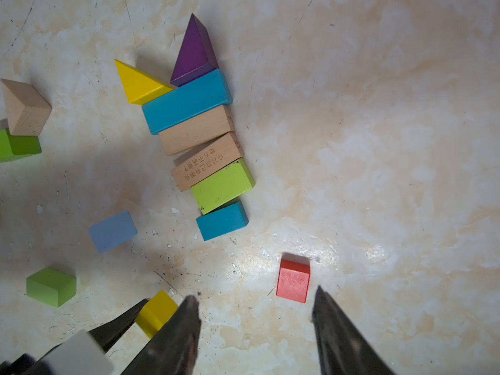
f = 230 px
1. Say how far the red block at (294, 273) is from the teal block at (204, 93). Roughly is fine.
Roughly 19 cm.
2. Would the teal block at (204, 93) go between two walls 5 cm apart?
Yes.
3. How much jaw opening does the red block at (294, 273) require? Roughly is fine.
Roughly 3 cm.
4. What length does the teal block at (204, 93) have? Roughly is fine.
Roughly 9 cm.
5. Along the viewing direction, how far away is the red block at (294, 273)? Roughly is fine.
Roughly 22 cm.
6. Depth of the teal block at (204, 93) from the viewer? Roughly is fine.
Roughly 22 cm.
